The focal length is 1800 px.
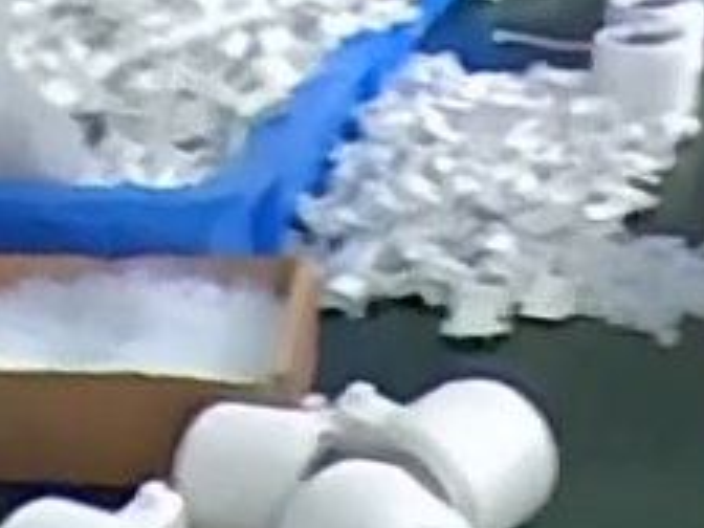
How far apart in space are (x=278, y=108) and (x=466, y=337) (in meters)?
0.165

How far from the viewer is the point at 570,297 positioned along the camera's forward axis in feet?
3.044

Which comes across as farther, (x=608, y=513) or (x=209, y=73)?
(x=209, y=73)

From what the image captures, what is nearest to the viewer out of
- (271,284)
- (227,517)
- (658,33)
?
(227,517)

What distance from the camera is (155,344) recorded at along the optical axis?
789 millimetres

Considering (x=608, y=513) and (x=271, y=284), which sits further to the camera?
(x=271, y=284)

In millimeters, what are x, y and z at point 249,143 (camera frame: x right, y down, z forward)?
(-52, -62, 931)

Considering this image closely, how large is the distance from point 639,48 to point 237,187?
41.2cm

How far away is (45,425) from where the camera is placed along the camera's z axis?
738 mm

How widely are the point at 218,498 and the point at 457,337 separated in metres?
0.225

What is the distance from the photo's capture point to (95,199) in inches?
33.96

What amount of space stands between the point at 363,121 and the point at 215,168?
0.196 meters

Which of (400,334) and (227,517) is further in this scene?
(400,334)

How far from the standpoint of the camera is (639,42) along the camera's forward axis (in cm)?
121.5

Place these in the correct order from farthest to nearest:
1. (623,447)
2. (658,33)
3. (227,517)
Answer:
(658,33) > (623,447) > (227,517)

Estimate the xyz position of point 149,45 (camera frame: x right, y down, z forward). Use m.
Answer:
(-0.111, -0.120, 0.994)

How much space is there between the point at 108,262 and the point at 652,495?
28.0cm

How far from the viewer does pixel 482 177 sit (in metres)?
1.036

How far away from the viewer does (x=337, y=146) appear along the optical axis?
3.470 feet

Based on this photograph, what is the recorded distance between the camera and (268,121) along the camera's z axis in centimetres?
94.3

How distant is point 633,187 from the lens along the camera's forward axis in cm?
105.4

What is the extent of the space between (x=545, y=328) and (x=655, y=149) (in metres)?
0.267

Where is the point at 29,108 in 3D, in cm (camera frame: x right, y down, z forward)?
(-15.6, -7.6, 86.8)
